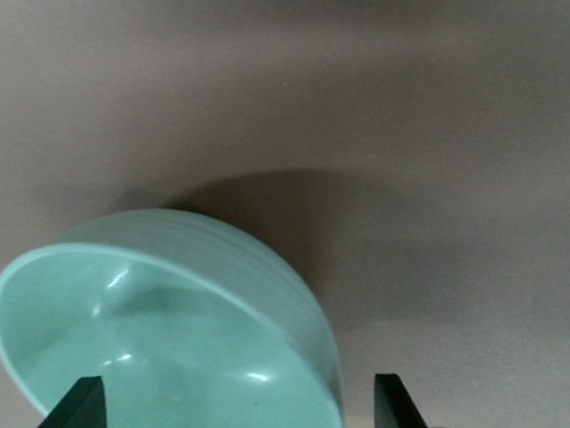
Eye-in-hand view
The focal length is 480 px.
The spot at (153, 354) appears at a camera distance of 0.225 m.
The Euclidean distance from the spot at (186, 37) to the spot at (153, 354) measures 0.147 m.
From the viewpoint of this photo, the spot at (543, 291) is 0.165 m away.
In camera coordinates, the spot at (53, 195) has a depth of 0.205 m.
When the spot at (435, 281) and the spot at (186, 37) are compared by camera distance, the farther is the spot at (435, 281).
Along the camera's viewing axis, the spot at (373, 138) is 0.152 m out.
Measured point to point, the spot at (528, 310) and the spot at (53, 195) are 0.196 m apart.
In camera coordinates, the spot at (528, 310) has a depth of 0.171 m.
